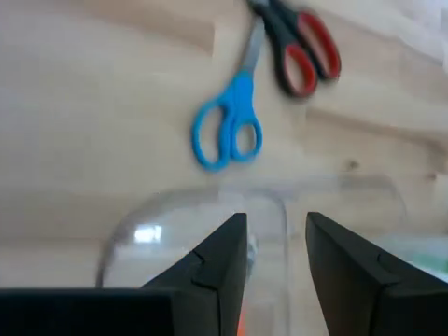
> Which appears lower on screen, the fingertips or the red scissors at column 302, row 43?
the fingertips
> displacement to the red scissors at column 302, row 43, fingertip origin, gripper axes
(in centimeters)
right 3.5, then up 7.1, then forward 19.6
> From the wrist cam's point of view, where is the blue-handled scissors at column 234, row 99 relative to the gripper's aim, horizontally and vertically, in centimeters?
left 2.4, then up 2.7
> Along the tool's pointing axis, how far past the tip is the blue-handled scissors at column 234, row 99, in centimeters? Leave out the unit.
14.8
